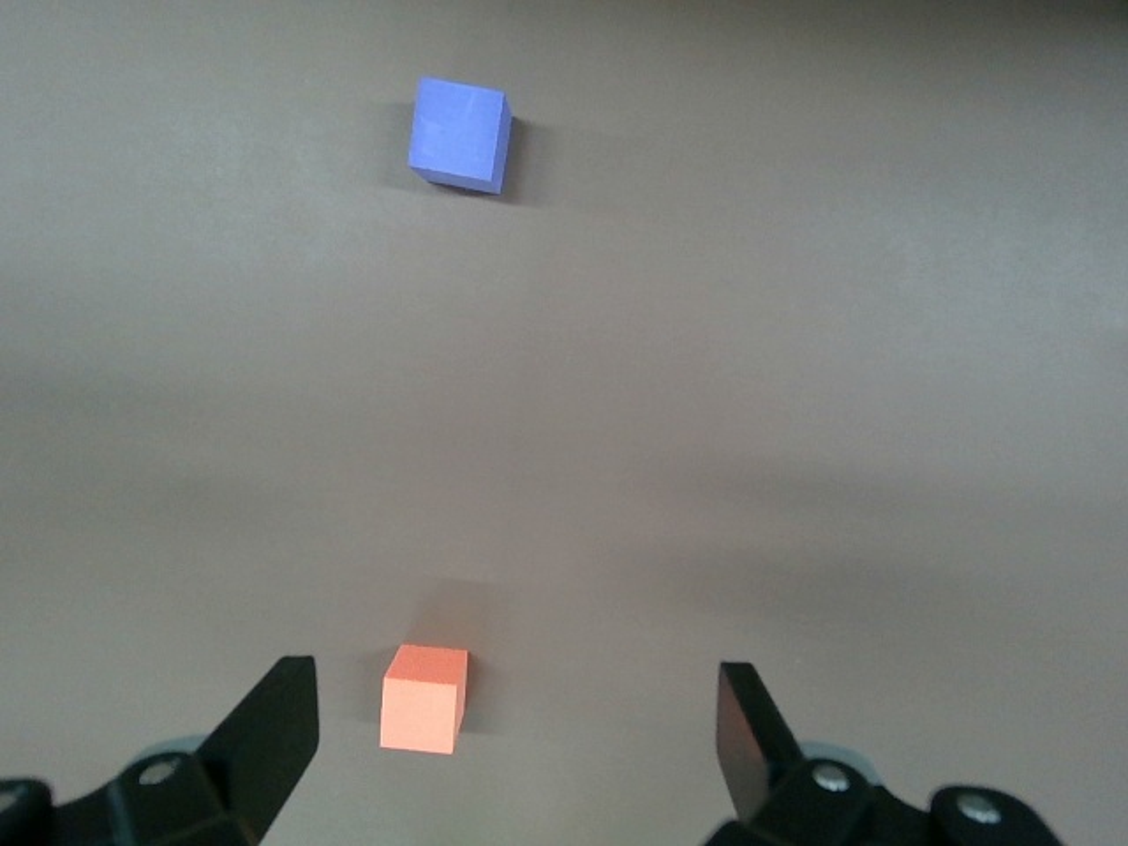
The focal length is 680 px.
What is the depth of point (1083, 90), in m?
0.522
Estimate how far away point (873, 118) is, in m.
0.525
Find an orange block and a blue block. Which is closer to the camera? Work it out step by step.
Orange block: at (425, 679), depth: about 55.5 cm
Blue block: at (460, 127), depth: about 46.9 cm
Comparison: 46.9 < 55.5
Closer: blue block
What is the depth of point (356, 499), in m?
0.581
